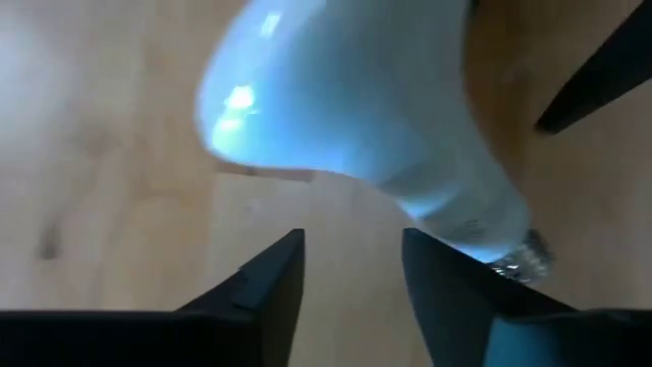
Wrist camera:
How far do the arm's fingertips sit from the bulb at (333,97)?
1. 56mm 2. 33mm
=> 1. 56mm
